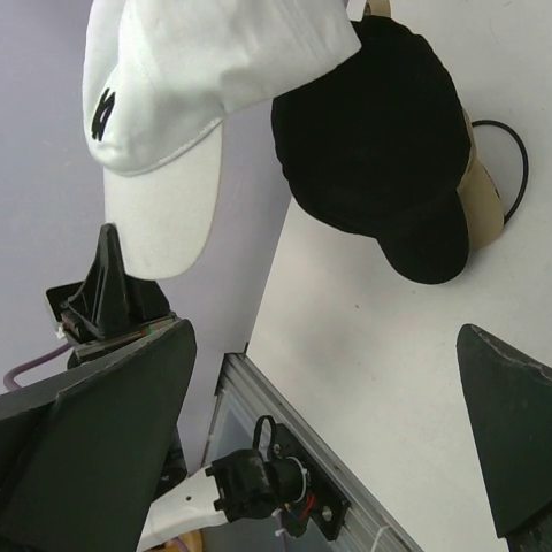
side-to-side offset of the white hat at (x=171, y=66) from fingertips
(in m) Just the number. Use signs: + is right.

-0.091

Is the black hat at (x=375, y=148) on the gripper's right or left side?

right

By how much should the gripper move forward to bring its tips level with the white hat at (x=171, y=66)? (in m) Just the number.

0.168

Would the black hat at (x=375, y=148) remain out ahead of the end effector after it moves 0.5 meters forward? Return a boolean.

False

